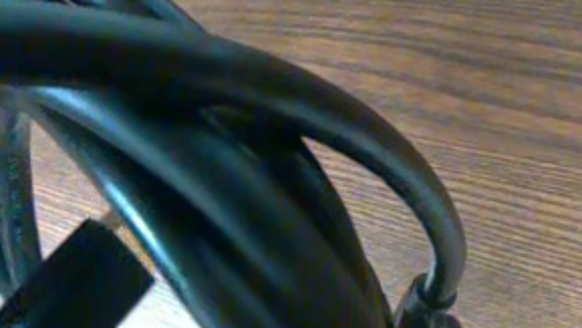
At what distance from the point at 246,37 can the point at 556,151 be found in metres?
0.135

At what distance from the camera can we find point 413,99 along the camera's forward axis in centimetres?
21.7

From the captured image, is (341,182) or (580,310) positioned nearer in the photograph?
(580,310)

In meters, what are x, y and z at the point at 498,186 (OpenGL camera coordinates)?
(0.063, -0.007, -0.194)

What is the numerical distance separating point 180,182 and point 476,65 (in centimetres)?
16.0

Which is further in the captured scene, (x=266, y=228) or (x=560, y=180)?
(x=560, y=180)

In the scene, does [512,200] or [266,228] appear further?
[512,200]

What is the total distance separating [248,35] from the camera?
0.266m

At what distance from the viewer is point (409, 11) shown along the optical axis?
22.5 centimetres

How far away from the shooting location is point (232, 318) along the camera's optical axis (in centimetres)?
6.7

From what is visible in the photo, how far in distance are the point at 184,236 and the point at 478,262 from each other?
0.143 meters

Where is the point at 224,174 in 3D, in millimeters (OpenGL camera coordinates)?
(-6, -1, -67)

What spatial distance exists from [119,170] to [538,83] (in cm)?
15.7

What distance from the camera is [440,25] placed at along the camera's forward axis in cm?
21.6

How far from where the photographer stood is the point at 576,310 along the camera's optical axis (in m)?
0.174

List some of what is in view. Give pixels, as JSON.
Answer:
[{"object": "small plug", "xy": [71, 300]}, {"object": "cables", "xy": [172, 149]}]

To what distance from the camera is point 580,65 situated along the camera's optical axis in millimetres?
185

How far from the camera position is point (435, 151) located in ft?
0.683
